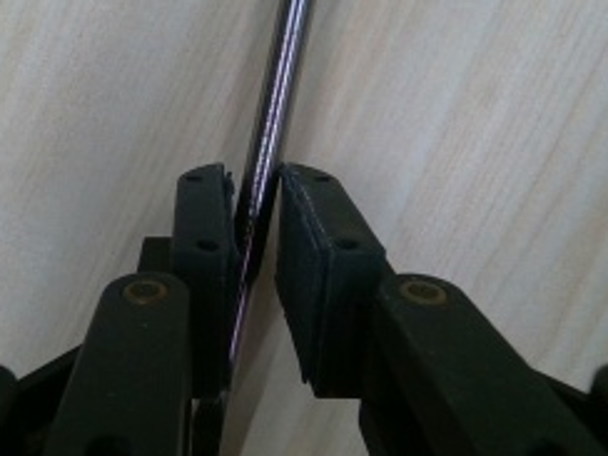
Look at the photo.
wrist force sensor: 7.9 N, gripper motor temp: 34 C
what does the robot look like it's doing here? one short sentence The gripper seems to be picking up or placing a thin metal rod.
Need depth of the point at (215, 295) from the camera. Approximately 7.9 centimetres.
What is the direct line distance between the point at (462, 352) and the thin metal shaft @ (287, 63)? Approximately 6.3 centimetres.
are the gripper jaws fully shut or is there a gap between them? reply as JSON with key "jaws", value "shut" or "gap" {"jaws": "gap"}
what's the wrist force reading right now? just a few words 7.9 N
distance camera the thin metal shaft @ (287, 63) Approximately 10.4 centimetres.
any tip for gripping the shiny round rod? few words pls Grip firmly, it may slip or roll.
Tell me the distance between the camera and the point at (158, 170). Approximately 11.5 centimetres.
